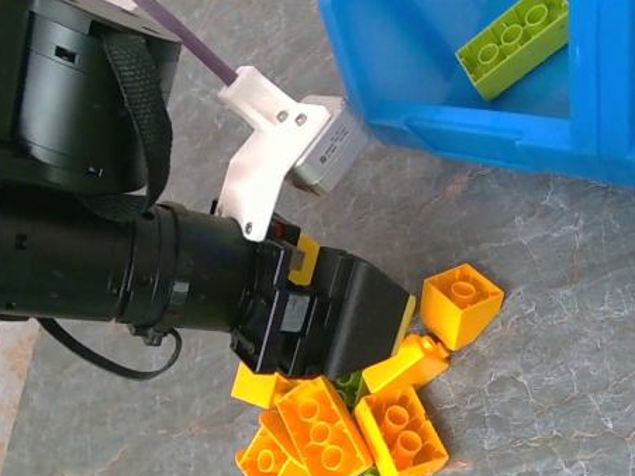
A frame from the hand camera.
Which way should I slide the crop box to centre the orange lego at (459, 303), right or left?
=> Right
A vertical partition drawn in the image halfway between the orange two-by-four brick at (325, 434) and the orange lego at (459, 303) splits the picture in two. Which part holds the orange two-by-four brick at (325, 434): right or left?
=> Left
